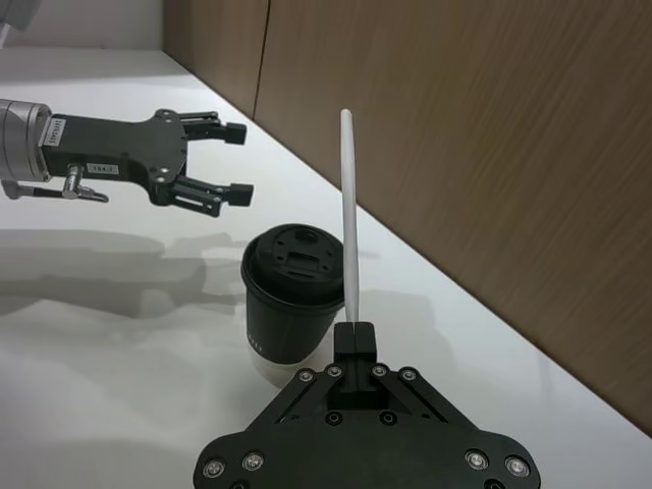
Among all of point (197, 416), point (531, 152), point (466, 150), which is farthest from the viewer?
point (466, 150)

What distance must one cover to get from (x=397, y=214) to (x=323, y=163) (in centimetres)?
15.1

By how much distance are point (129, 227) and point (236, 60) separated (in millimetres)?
418

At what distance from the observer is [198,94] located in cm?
74.8

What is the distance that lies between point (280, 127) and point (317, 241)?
15.98 inches

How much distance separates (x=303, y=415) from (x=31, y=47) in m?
0.94

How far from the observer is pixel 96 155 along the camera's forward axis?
0.28 meters

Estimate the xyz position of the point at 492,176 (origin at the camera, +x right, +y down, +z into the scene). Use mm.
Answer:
(174, -72, 423)

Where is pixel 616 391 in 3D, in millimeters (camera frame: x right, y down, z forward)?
(286, 146, 392)

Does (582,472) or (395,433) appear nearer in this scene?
(395,433)

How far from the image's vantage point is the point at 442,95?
0.44 meters

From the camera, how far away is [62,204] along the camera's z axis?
1.395ft

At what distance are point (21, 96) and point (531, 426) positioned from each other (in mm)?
792

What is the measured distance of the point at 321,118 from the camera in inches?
23.13

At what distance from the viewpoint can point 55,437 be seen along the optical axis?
0.26 metres

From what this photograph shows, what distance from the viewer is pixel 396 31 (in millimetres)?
455

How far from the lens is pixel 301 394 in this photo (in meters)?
0.14

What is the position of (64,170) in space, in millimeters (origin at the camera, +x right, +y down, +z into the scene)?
(-190, -53, 286)

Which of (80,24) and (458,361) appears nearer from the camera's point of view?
(458,361)

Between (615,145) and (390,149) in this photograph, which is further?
(390,149)

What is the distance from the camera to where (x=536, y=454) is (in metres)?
0.34

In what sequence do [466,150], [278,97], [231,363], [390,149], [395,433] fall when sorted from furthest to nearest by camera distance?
[278,97] → [390,149] → [466,150] → [231,363] → [395,433]

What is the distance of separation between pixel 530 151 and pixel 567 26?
0.11 meters
